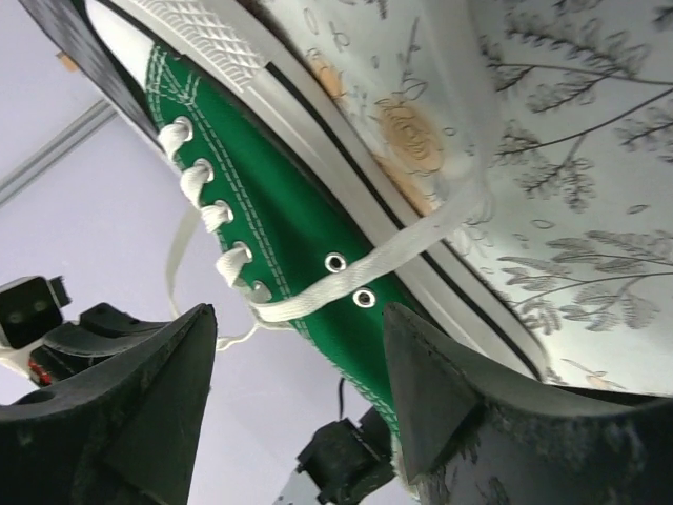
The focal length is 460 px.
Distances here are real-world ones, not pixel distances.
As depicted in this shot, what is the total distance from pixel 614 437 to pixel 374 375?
0.138 meters

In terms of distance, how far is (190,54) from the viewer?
15.5cm

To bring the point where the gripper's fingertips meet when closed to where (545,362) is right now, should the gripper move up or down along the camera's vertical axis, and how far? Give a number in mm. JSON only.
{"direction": "down", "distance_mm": 25}

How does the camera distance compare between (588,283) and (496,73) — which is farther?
(588,283)

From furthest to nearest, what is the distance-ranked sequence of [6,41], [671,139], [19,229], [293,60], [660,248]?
[19,229] > [6,41] > [293,60] > [660,248] > [671,139]

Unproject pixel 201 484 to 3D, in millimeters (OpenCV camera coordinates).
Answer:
(-244, 418, 794)

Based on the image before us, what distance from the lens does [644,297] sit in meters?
0.123

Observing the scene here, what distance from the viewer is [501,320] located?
7.19 inches

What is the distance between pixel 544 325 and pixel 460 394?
11.0 centimetres

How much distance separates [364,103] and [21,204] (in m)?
0.940

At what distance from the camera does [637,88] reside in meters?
0.085

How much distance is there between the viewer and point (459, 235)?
0.174 metres

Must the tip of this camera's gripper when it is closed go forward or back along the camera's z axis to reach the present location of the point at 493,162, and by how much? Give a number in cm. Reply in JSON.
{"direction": "back", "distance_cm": 2.0}

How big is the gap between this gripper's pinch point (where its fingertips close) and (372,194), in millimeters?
57

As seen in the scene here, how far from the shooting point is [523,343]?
18.5 cm

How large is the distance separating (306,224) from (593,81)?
0.100m

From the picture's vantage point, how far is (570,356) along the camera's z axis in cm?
17.7

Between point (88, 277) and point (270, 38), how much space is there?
32.72 inches

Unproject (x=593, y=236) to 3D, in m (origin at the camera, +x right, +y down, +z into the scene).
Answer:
(0.065, -0.004, 0.120)

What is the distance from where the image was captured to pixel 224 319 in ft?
2.830

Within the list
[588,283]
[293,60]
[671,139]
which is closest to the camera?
[671,139]

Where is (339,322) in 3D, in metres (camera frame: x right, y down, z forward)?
(0.001, 0.027, 0.175)

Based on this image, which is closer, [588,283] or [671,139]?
[671,139]

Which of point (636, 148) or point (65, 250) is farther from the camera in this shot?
point (65, 250)

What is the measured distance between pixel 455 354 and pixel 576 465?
0.162 ft

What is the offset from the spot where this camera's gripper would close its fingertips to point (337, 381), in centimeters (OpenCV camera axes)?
(1.2, 22.8, 72.6)

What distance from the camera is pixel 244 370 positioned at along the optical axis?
849mm
